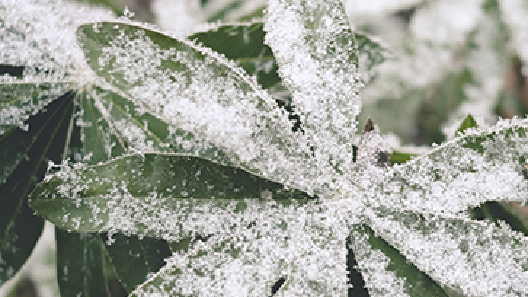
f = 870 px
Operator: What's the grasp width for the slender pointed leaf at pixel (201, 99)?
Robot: Approximately 16 mm
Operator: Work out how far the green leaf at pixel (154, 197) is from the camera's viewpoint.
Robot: Approximately 168 mm
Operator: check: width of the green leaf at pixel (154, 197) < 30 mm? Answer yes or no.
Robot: Yes
